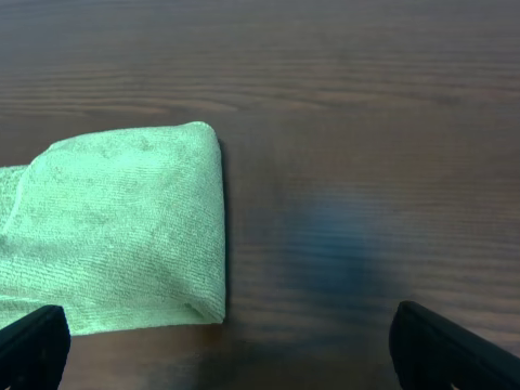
hmm, the green cloth @ 98,231... left of my hand or right? -> Left
How far ahead of the fingertips, in the direction they point, is the green cloth @ 98,231? Measure in metres. -> 0.092 metres
